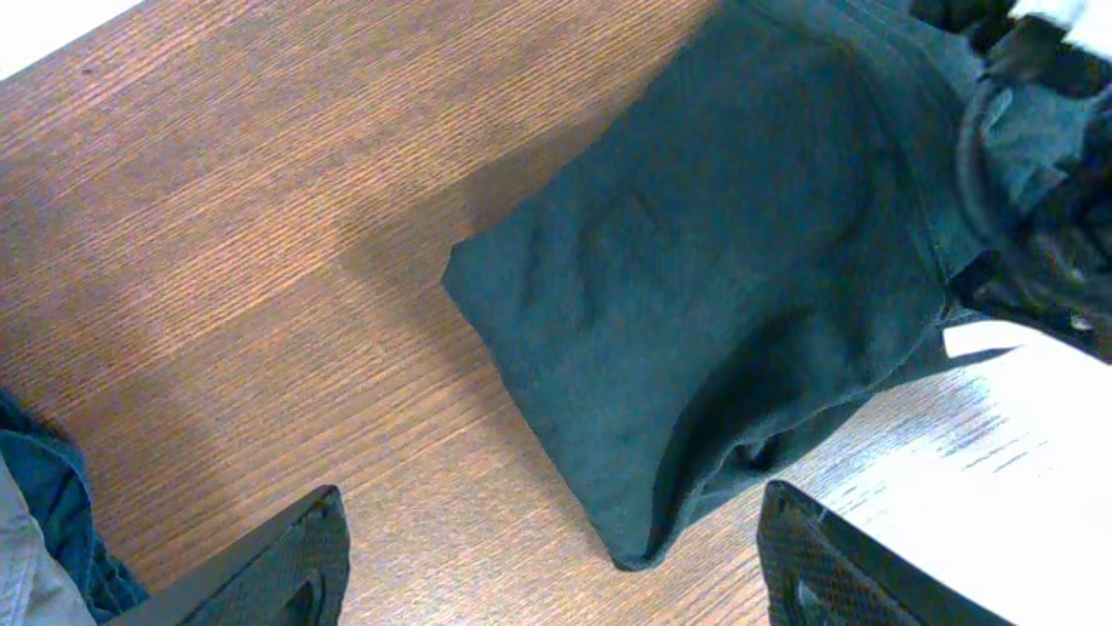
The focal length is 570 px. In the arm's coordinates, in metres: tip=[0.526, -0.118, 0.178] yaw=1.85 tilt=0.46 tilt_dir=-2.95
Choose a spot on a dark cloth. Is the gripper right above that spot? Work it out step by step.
Dark cloth: at (44, 461)
Spot straight below the gripper: (540, 391)
Offset right in the picture ≈ -0.221 m
Offset up in the picture ≈ -0.033 m
Picture right, in the arm's axes = (cos(yaw), sin(yaw)) = (cos(1.85), sin(1.85)) = (-0.276, 0.961)
Picture up, in the arm's axes = (-sin(yaw), cos(yaw)) = (-0.961, -0.276)
Move = offset right · picture right + offset up · picture up = -0.221 · (-0.276, 0.961) + (-0.033) · (-0.961, -0.276) = (0.093, -0.203) m
Target = tip + move = (0.526, -0.118) + (0.093, -0.203) = (0.619, -0.321) m
Length of the move = √(0.093² + (-0.203)²) = 0.223 m
Lined up (within 0.02 m)? 0.223 ≥ 0.02, so no
